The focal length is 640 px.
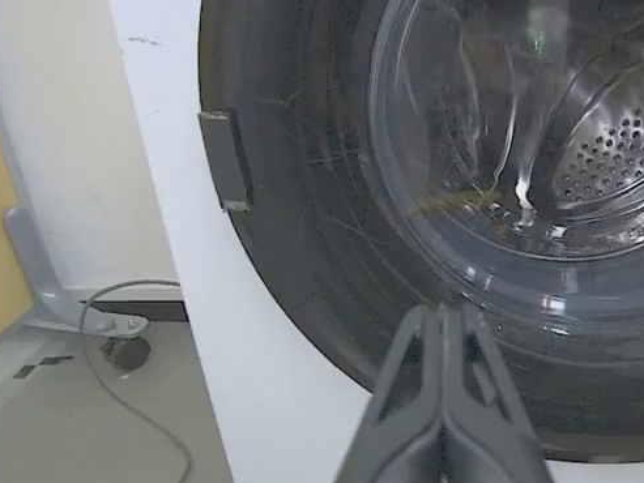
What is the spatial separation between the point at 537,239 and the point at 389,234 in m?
0.115

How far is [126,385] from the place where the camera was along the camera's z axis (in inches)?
42.53

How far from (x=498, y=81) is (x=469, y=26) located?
0.042m

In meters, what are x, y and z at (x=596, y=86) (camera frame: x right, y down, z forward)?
(0.187, -0.108, 0.421)

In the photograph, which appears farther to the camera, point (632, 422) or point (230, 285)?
point (230, 285)

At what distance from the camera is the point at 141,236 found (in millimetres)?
1177

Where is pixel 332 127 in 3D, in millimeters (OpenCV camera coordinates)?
(7, -73, 423)

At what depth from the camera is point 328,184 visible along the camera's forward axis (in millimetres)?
430

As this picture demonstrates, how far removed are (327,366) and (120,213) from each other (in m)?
0.747

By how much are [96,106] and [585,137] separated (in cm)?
85.4

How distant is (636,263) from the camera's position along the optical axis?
1.461 feet

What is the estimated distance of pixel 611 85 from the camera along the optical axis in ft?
1.369

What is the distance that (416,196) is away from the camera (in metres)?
0.460

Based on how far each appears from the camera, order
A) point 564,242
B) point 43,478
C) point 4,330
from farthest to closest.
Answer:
point 4,330
point 43,478
point 564,242

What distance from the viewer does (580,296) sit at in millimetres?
459

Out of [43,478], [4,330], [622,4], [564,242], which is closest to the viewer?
[622,4]

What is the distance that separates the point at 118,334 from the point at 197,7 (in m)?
0.816

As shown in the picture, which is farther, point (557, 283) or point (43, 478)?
point (43, 478)

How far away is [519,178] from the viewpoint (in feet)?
1.505

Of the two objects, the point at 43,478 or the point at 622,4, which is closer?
the point at 622,4

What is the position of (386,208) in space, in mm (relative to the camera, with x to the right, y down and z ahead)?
(44, -23, 453)

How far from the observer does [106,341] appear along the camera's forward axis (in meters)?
1.208

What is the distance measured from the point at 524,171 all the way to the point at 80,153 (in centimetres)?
86.1
